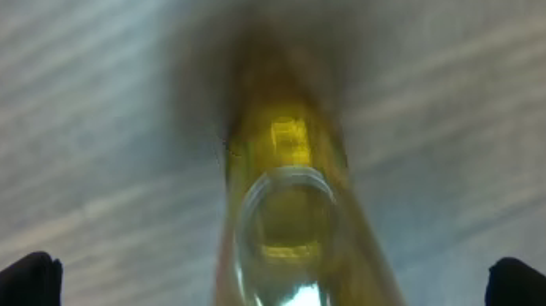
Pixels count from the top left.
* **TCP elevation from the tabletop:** 10.3 cm.
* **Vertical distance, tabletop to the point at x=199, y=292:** 0.0 cm.
